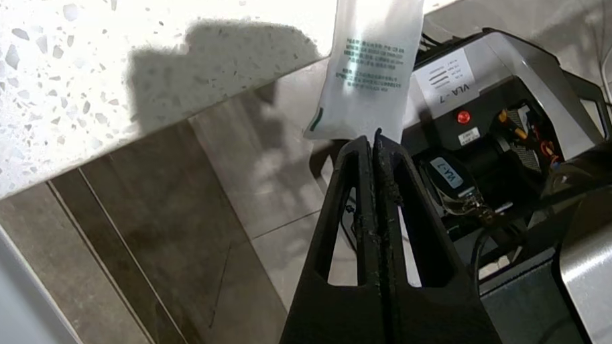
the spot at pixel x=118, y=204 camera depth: 21.8 inches
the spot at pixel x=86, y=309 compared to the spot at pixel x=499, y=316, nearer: The spot at pixel x=499, y=316
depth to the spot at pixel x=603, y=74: 43.8 inches
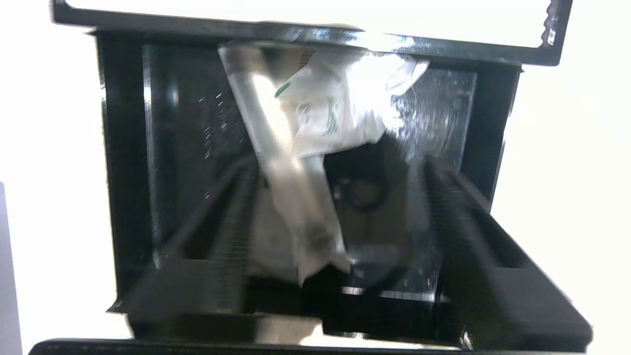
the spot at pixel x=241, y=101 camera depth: 7.2 inches
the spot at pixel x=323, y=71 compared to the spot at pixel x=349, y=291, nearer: The spot at pixel x=323, y=71
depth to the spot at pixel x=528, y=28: 5.2 inches
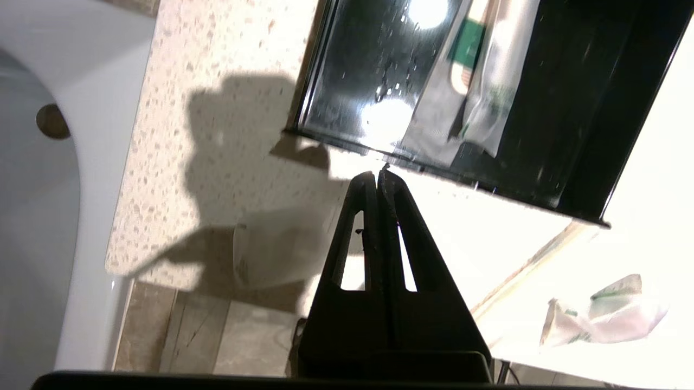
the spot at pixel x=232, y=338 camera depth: 48.3 inches
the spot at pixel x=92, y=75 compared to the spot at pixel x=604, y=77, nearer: The spot at pixel x=604, y=77
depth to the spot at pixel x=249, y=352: 48.8 inches
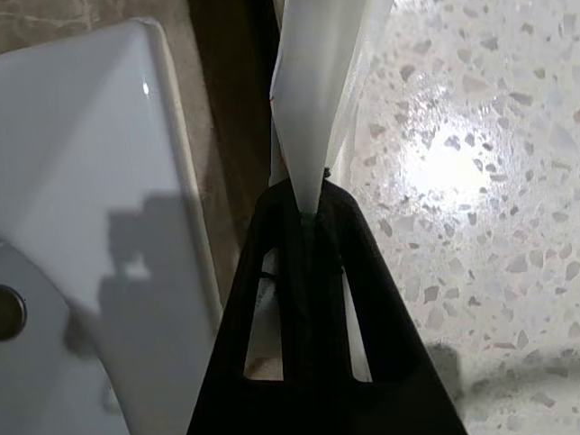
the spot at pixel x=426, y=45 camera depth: 5.9 inches
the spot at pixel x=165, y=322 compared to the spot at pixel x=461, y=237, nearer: The spot at pixel x=461, y=237
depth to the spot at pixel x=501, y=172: 5.9 inches
